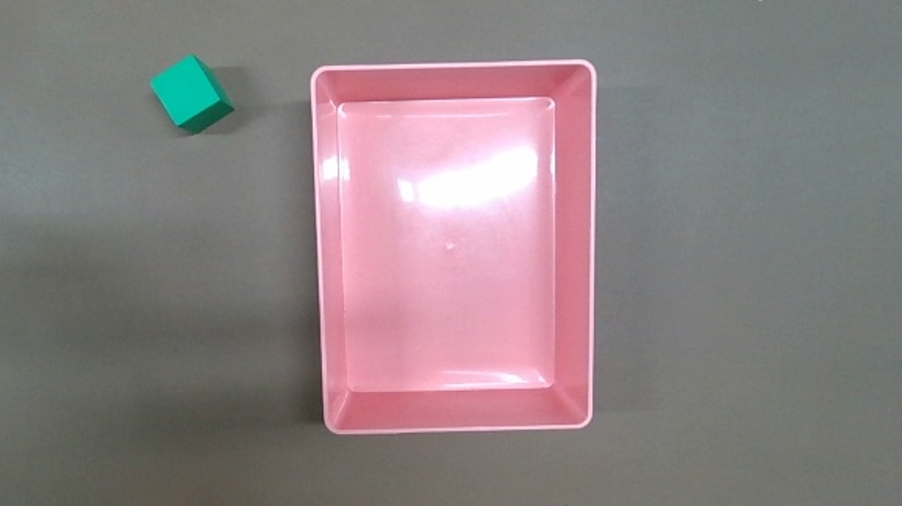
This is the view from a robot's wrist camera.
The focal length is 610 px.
Edge to edge, the green cube spans 54 millimeters.
The vector from the green cube at <188, 88> to the pink bin at <455, 169> has a length of 264 millimeters.
